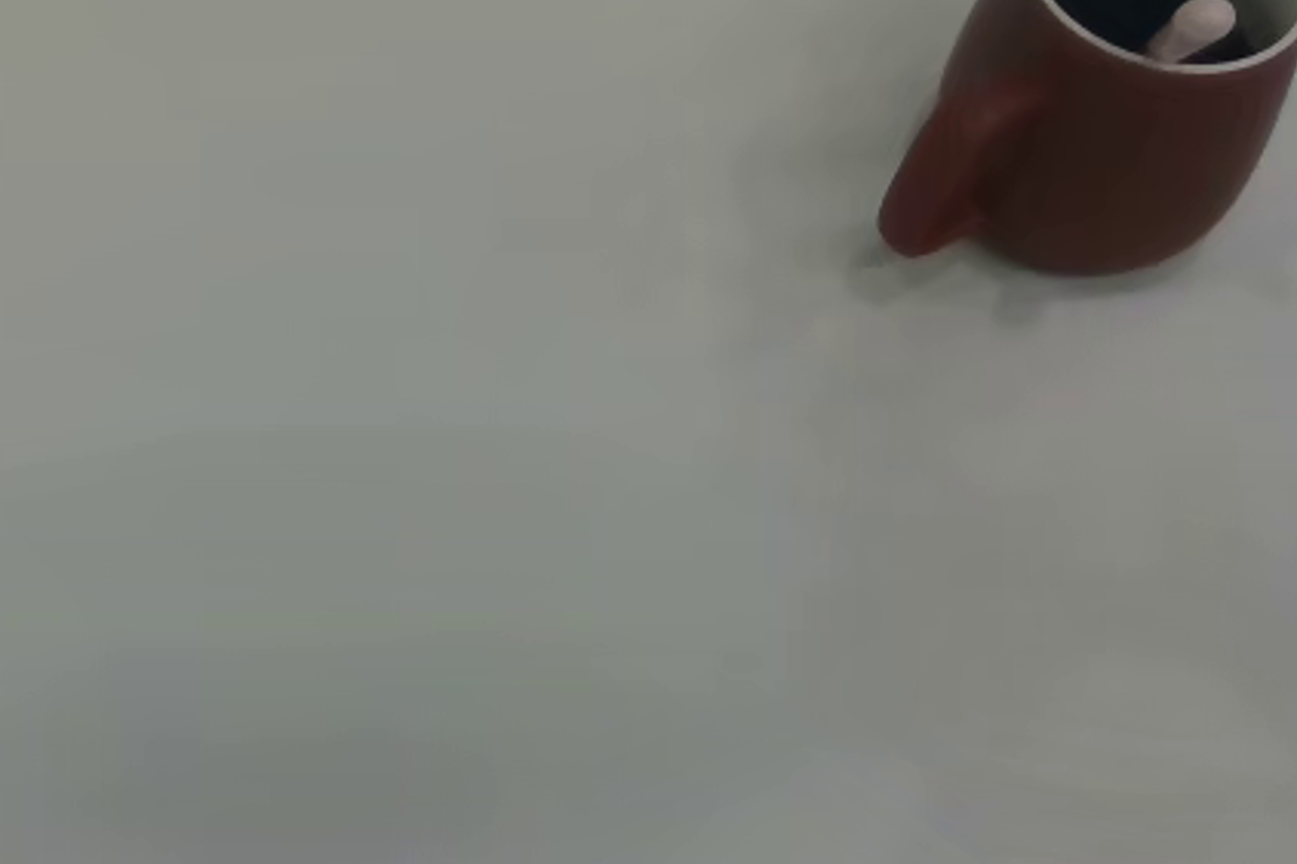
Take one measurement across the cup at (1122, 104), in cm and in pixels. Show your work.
Physical size ≈ 8.7 cm
Opposite edges: (964, 31), (1254, 165)
Size in pixels = √((1254 - 964)² + (165 - 31)²) = 319 px
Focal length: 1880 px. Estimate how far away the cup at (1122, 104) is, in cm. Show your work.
Distance = focal length × physical size / size in pixels = 1880 × 8.7 / 319 = 51.3 cm
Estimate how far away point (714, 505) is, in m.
0.534
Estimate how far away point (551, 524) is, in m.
0.531
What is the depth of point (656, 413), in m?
0.548
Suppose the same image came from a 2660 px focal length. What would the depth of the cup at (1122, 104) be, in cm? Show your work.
Distance = focal length × physical size / size in pixels = 2660 × 8.7 / 319 = 72.5 cm
